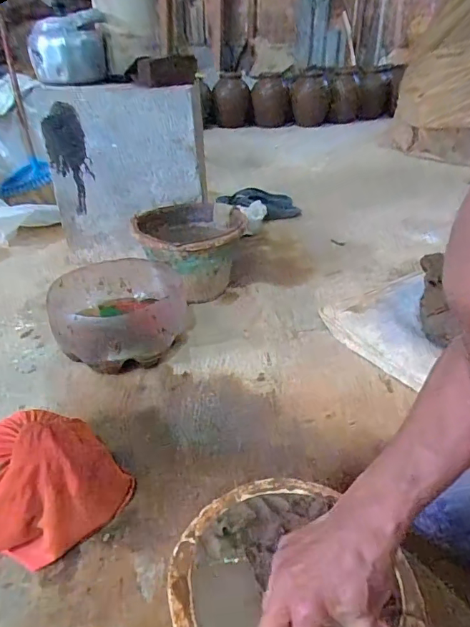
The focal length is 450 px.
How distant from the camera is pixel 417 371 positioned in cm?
78.1

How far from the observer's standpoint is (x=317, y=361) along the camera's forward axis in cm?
81.9

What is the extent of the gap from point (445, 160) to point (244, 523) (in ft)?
6.212

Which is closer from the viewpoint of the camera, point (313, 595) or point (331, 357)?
point (313, 595)

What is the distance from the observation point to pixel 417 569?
1.627 feet

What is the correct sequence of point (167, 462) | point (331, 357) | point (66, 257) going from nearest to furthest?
point (167, 462)
point (331, 357)
point (66, 257)

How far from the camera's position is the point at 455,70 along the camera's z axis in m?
1.842

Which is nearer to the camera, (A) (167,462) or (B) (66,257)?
(A) (167,462)

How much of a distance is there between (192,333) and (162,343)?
11.8 centimetres

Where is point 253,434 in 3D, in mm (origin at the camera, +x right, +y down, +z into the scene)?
(28, 180, 672)

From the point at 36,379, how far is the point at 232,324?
39.0 cm

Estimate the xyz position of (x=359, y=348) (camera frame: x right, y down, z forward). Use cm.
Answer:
(23.0, 6.5, 84.4)

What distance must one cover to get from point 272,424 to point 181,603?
30.9cm

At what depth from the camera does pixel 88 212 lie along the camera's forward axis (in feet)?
3.711

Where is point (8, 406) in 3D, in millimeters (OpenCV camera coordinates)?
(-370, 152, 723)

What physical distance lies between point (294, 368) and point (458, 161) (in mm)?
1582

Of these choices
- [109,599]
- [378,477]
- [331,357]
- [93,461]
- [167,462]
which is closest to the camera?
[378,477]

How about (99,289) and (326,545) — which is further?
(99,289)

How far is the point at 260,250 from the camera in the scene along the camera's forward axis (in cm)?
123.0

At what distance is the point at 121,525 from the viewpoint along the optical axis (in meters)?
0.538

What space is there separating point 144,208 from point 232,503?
0.834 m

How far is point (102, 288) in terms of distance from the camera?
3.002ft

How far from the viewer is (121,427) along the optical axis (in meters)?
0.680
